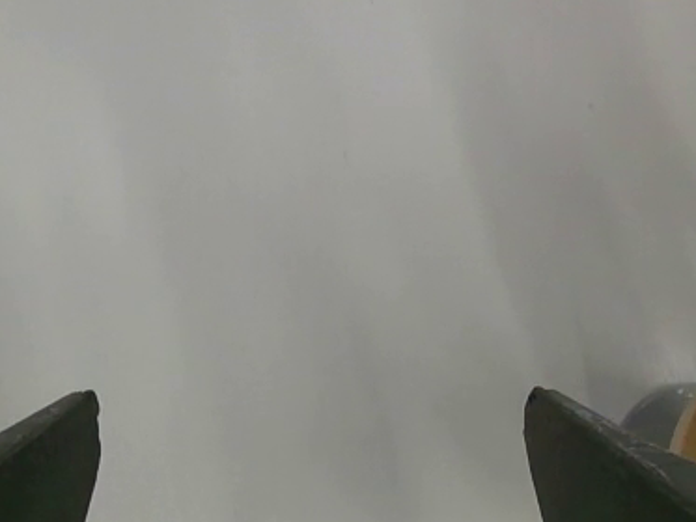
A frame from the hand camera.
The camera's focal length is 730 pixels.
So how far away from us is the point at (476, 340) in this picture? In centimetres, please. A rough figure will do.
~42 centimetres
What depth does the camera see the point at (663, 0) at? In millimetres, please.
~458 millimetres
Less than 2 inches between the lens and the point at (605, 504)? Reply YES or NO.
NO
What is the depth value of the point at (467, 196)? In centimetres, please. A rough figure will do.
~44 centimetres
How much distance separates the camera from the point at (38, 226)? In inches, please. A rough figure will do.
~18 inches
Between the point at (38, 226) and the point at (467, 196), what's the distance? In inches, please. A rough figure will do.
~10 inches
